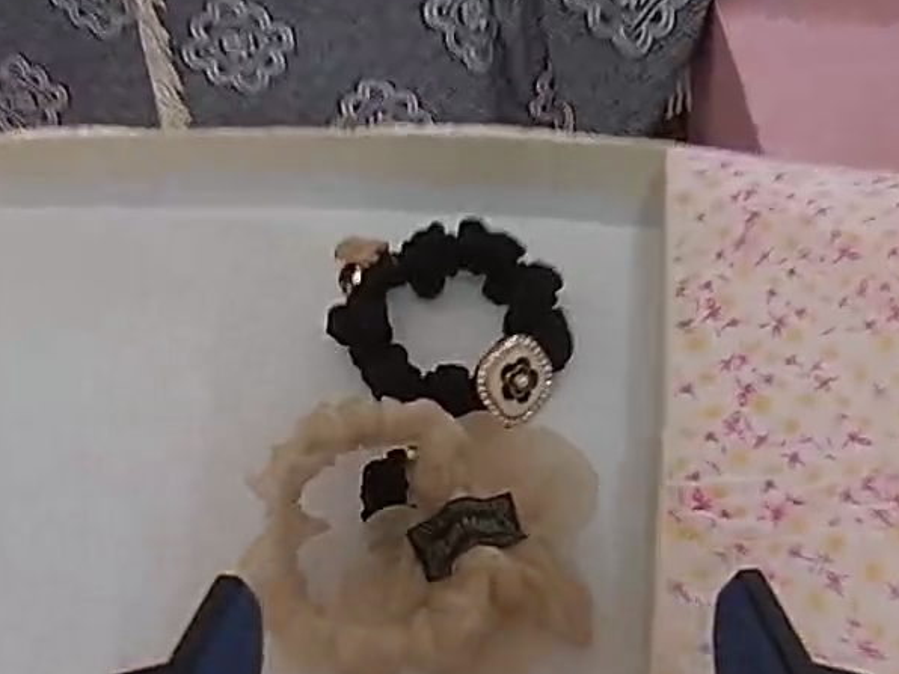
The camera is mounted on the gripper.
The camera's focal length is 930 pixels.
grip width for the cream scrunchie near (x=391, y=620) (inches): 3
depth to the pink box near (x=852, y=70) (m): 0.49
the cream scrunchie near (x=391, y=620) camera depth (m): 0.20
